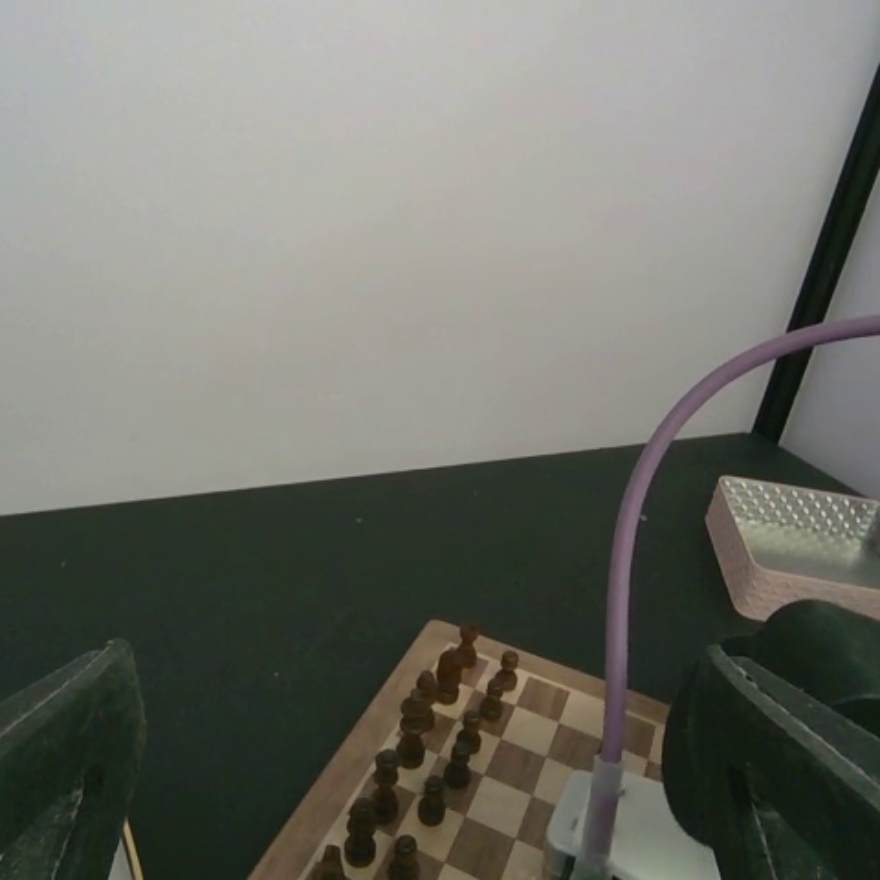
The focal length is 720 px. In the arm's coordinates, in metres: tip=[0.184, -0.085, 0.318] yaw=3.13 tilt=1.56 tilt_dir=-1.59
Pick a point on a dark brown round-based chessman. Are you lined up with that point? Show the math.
Dark brown round-based chessman: pixel (431, 811)
Going straight down, the gripper lands: below the picture
Error right in the picture ≈ 0.036 m
Error up in the picture ≈ 0.191 m
Picture right, in the arm's axes = (cos(yaw), sin(yaw)) = (cos(3.13), sin(3.13)) = (-1.000, 0.012)
Picture up, in the arm's axes = (-sin(yaw), cos(yaw)) = (-0.012, -1.000)
Move = error right × picture right + error up × picture up = 0.036 × (-1.000, 0.012) + 0.191 × (-0.012, -1.000) = (-0.038, -0.191) m
New position = tip + move = (0.184, -0.085) + (-0.038, -0.191) = (0.146, -0.276) m
Length of the move = √((-0.038)² + (-0.191)²) = 0.195 m
Lined up (within 0.02 m)? 0.195 ≥ 0.02, so no
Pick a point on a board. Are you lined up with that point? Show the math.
Board: pixel (545, 737)
Going straight down, the gripper lands: below the picture
Error right in the picture ≈ 0.110 m
Error up in the picture ≈ 0.256 m
Picture right, in the arm's axes = (cos(yaw), sin(yaw)) = (cos(3.13), sin(3.13)) = (-1.000, 0.012)
Picture up, in the arm's axes = (-sin(yaw), cos(yaw)) = (-0.012, -1.000)
Move = error right × picture right + error up × picture up = 0.110 × (-1.000, 0.012) + 0.256 × (-0.012, -1.000) = (-0.113, -0.255) m
New position = tip + move = (0.184, -0.085) + (-0.113, -0.255) = (0.071, -0.340) m
Length of the move = √((-0.113)² + (-0.255)²) = 0.279 m
Lined up (within 0.02 m)? 0.279 ≥ 0.02, so no
